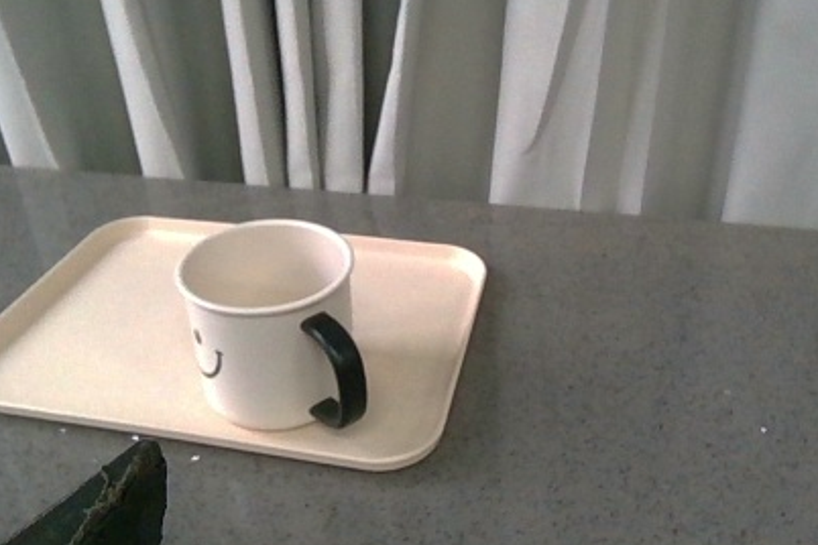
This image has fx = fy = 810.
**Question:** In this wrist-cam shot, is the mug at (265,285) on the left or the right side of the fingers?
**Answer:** In this image, the mug at (265,285) sits on the gripper's left.

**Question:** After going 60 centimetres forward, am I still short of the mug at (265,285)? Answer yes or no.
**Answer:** No

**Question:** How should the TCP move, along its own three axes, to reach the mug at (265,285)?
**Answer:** The hand-frame displacement from the fingertips to the mug at (265,285) is 11.0 centimetres to the left, 17.0 centimetres down and 33.9 centimetres forward.

